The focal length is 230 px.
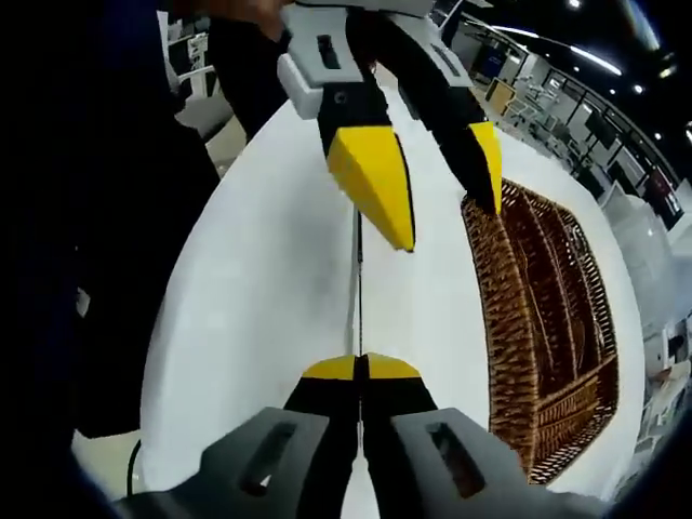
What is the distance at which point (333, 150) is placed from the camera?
0.248ft

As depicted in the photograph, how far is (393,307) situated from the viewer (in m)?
0.18

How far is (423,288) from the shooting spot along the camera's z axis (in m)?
0.20

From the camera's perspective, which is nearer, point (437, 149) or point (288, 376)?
point (288, 376)

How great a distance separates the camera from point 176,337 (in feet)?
0.42

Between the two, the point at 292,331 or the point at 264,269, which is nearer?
the point at 292,331

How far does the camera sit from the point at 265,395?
127 mm

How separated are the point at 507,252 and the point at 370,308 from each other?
0.13m

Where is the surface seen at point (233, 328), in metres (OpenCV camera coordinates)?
(-0.095, 0.058, 0.147)

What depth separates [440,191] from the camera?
0.27 meters

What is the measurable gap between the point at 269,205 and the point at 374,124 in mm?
170

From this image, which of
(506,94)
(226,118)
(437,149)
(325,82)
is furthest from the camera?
(506,94)

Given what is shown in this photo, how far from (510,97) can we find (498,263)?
460.1cm

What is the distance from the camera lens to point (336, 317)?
0.17m

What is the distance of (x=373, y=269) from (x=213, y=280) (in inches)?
5.47

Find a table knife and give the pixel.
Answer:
(360, 244)

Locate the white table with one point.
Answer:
[260, 324]

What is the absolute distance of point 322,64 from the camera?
0.07 meters

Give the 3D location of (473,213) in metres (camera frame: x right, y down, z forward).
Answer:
(0.131, -0.043, 0.236)
